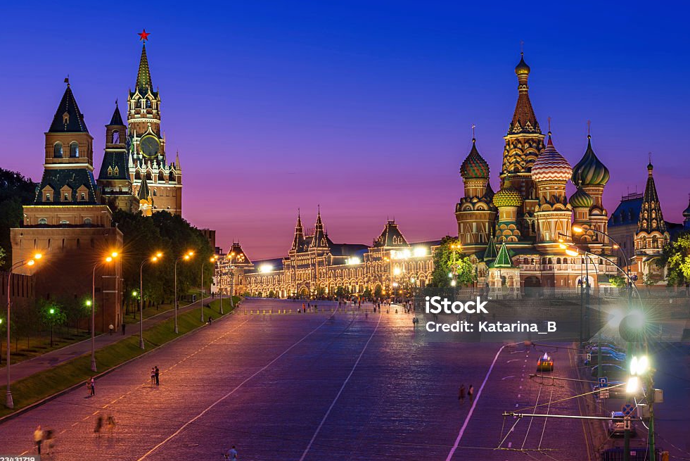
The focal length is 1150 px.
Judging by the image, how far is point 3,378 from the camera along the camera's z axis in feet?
218

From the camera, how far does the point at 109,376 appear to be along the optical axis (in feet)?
246

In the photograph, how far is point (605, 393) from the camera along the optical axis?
63.5 m

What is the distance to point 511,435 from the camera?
52471 mm

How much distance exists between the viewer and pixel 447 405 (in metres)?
62.4

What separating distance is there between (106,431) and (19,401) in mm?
10691

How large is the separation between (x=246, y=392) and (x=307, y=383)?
5513mm

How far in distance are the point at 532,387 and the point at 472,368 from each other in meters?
11.0

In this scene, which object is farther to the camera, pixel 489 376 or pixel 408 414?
pixel 489 376

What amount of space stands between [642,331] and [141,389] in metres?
33.7

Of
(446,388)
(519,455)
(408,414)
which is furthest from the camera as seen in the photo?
(446,388)

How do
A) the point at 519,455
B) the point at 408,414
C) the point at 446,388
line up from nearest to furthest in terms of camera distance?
the point at 519,455, the point at 408,414, the point at 446,388

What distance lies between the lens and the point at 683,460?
45099 millimetres

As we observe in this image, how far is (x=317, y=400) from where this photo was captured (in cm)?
6366

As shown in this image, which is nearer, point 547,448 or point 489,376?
point 547,448

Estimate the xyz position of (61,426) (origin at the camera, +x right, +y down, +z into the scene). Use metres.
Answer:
(-13.49, 9.34, 54.78)

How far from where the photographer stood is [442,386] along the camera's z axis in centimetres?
7035

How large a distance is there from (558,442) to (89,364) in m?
37.5

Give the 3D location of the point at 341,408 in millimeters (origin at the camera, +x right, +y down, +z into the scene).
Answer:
(-186, 9386, 60719)

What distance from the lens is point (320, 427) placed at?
54.4 m

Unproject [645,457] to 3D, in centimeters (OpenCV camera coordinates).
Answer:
(1136, 857, 4354)

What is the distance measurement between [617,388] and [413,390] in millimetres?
11715

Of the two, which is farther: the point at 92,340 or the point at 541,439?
the point at 92,340
